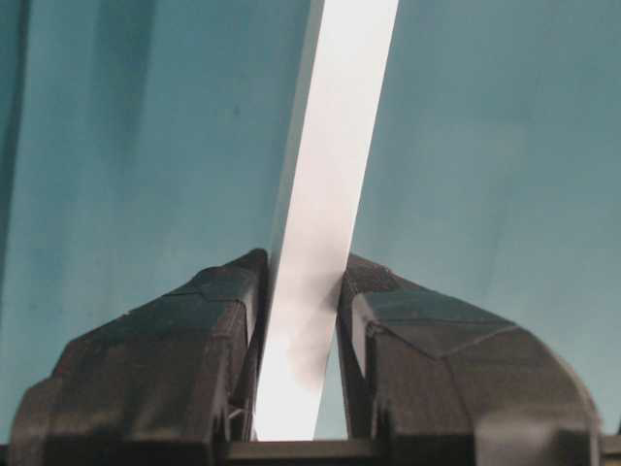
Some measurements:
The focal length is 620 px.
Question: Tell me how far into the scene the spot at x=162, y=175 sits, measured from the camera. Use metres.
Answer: 0.424m

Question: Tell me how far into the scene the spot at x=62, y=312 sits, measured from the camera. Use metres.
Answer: 0.433m

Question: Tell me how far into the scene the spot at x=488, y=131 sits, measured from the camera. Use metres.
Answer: 0.435m

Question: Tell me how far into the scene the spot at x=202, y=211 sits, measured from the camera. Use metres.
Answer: 0.430m

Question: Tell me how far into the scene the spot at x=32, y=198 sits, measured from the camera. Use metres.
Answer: 0.417m

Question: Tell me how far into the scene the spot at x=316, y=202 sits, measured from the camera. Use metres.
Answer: 0.134m

